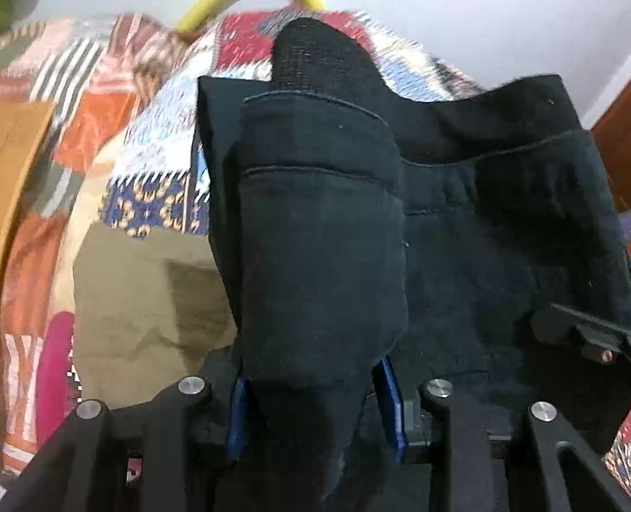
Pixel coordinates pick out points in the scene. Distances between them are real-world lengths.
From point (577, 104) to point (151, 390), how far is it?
8.133 feet

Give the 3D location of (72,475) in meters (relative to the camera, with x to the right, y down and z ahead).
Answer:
(-0.046, 0.043, 0.045)

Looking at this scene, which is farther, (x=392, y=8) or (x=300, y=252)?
(x=392, y=8)

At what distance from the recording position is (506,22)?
1.15 metres

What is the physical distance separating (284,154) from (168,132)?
0.35 meters

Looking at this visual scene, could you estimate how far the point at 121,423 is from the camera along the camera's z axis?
6.7cm

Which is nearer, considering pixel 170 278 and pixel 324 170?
pixel 324 170

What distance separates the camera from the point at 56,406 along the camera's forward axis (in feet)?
0.61

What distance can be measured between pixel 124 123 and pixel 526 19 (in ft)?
5.48

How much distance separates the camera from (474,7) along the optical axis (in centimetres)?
109.1

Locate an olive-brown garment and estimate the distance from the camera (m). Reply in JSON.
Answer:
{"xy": [144, 299], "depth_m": 0.221}

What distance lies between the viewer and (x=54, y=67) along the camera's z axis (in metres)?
0.41

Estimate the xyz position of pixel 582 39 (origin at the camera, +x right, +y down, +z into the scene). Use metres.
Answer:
(1.419, -1.111, 1.186)

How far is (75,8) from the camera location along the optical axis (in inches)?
31.51

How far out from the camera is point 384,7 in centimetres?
109.3

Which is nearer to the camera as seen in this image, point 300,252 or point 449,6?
point 300,252

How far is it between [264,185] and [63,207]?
442mm

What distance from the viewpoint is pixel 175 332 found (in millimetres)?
217
